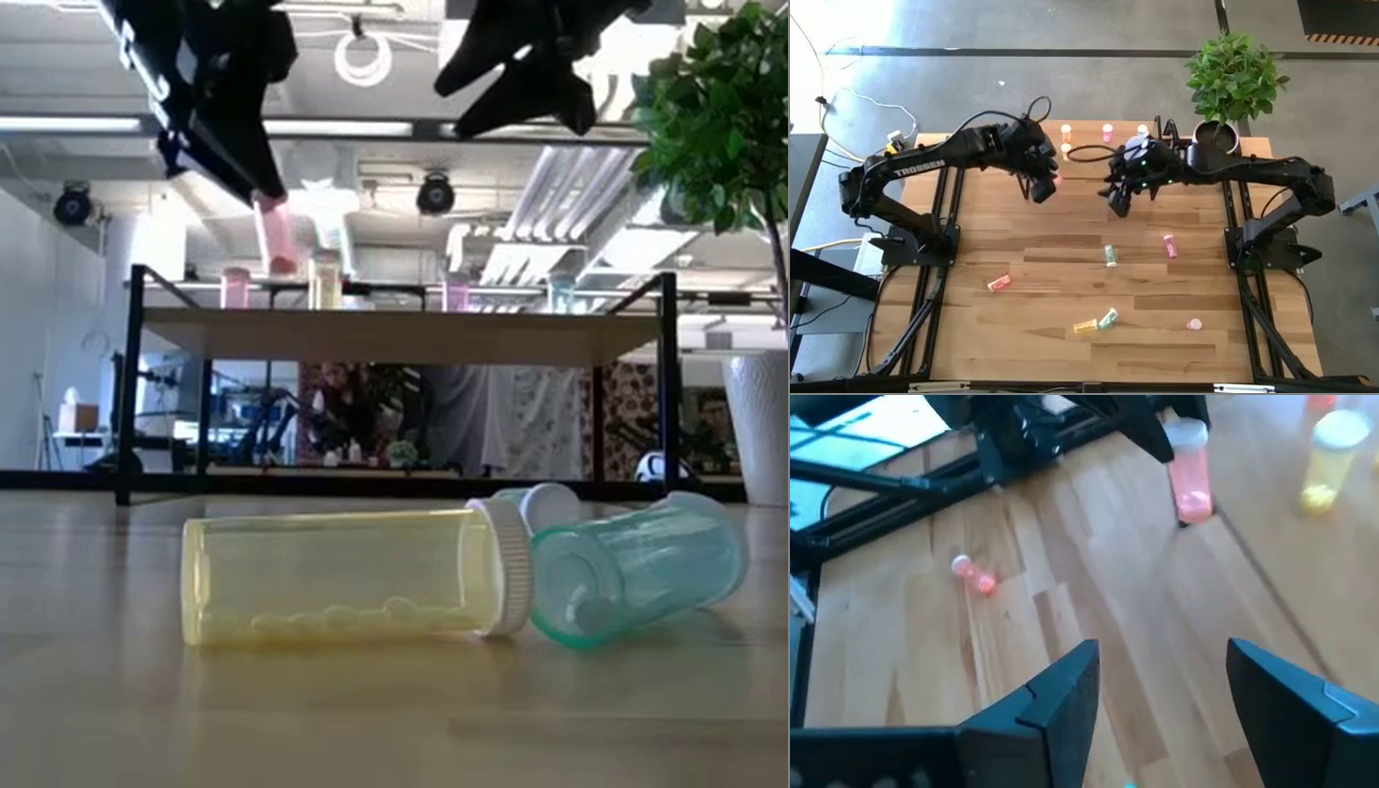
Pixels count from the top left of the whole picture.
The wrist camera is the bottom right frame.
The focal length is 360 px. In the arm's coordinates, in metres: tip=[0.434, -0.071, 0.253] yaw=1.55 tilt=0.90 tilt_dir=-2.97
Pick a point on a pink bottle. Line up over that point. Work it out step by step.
Pink bottle: at (1190, 469)
Where the gripper would land: (1210, 748)
Error right in the image ≈ 0.011 m, after correcting for the viewing angle (in raw pixels, the point is left of the landing spot)
Error up in the image ≈ 0.137 m
Image right, in the arm's axes = (cos(yaw), sin(yaw)) = (cos(1.55), sin(1.55)) = (0.021, 1.000)
Image up, in the arm's axes = (-sin(yaw), cos(yaw)) = (-1.000, 0.021)
Move = error right × image right + error up × image up = 0.011 × (0.021, 1.000) + 0.137 × (-1.000, 0.021) = (-0.137, 0.014) m
New position = tip + move = (0.434, -0.071) + (-0.137, 0.014) = (0.297, -0.057) m
Distance to move = √((-0.137)² + 0.014²) = 0.138 m
Lined up before the move (within 0.02 m)? 0.138 ≥ 0.02, so no
